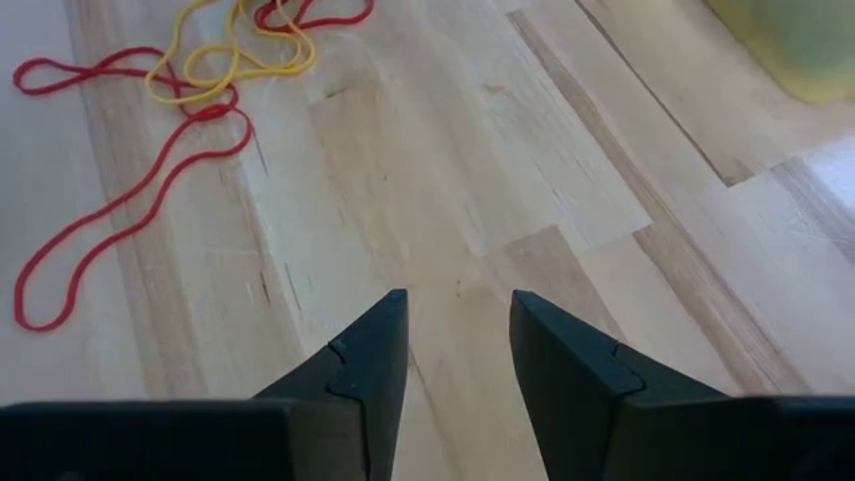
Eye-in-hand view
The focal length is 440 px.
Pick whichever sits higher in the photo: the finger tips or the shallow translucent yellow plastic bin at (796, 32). the shallow translucent yellow plastic bin at (796, 32)
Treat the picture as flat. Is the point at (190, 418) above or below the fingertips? below
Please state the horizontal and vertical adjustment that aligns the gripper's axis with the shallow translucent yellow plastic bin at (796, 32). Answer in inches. 8 right, 3 up
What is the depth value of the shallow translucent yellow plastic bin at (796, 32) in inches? 9
